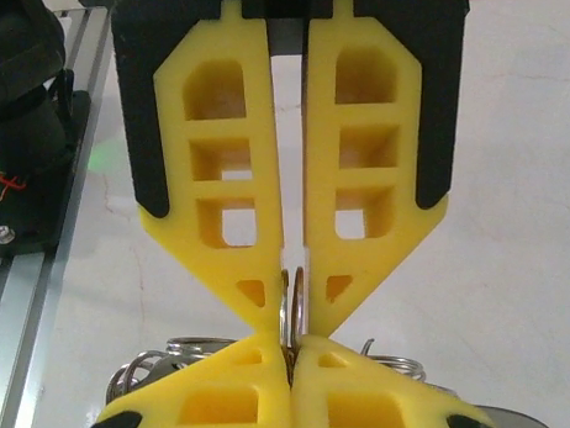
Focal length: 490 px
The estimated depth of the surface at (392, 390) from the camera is 2.8 inches.
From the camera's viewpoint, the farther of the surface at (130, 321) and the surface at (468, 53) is the surface at (468, 53).
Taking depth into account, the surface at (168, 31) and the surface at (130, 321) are 10.3 inches apart.
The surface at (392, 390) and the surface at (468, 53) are 20.9 inches apart.
